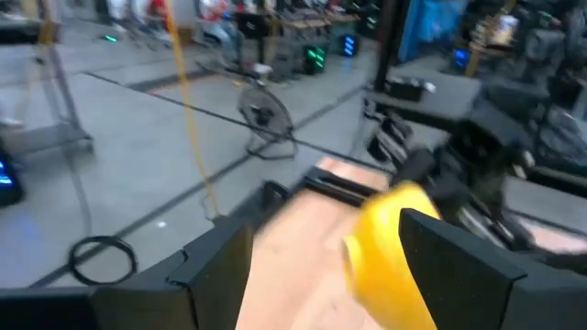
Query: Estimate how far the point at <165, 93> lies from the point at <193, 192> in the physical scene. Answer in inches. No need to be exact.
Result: 90
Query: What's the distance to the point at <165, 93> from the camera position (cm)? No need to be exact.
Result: 387
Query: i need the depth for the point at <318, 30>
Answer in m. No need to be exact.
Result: 5.12
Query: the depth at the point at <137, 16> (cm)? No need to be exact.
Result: 544
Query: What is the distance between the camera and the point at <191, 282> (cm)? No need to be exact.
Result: 6
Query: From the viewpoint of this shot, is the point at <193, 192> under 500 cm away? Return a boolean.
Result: true
